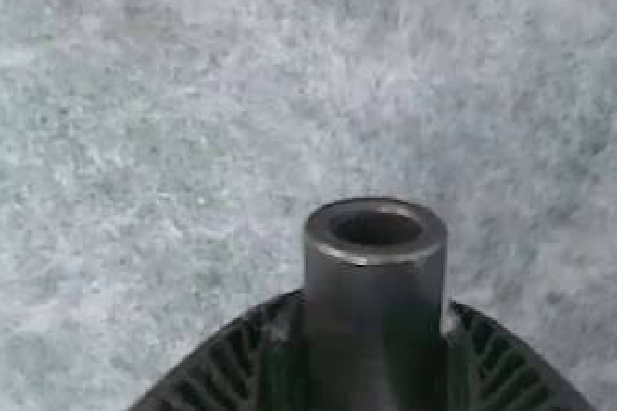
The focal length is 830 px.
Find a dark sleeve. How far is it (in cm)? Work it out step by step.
Position in the image: (371, 286)
Edges: (304, 340), (443, 340)
Size in the image = 443 - 304 = 139 px
True size: about 2.0 cm
Distance from the camera = focal length * true size / size in the image = 830 * 2.0 / 139 = 11.9 cm
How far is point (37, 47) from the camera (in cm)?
14.4
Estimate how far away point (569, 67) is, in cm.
15.3
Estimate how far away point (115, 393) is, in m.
0.143
